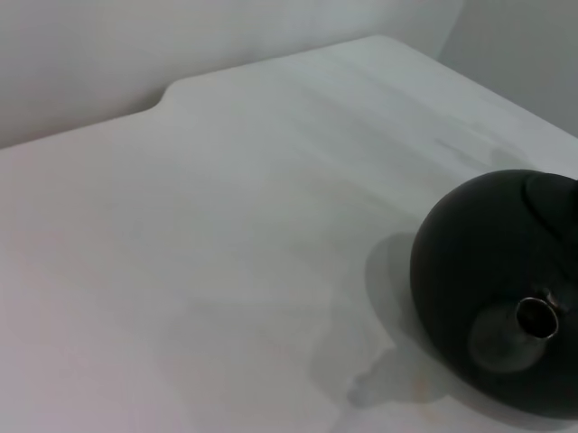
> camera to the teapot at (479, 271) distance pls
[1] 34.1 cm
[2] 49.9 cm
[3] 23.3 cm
3
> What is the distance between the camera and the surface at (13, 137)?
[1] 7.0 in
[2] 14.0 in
2
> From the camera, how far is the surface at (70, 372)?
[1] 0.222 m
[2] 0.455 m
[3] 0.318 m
1
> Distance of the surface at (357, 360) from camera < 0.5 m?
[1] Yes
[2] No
1
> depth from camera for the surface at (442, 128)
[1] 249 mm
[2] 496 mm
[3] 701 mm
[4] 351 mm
2
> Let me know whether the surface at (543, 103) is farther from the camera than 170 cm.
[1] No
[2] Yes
1
